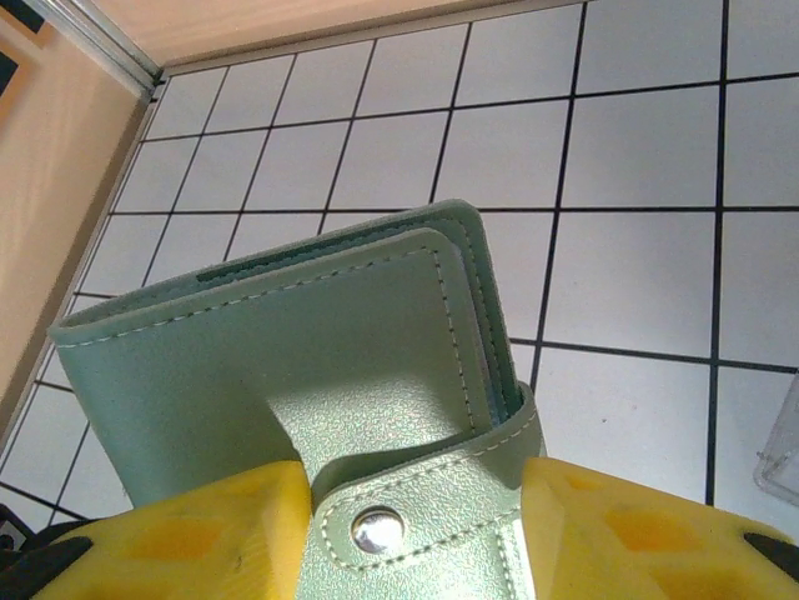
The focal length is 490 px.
Which one's closer to my fingers, the metal snap or the card holder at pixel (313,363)?

the metal snap

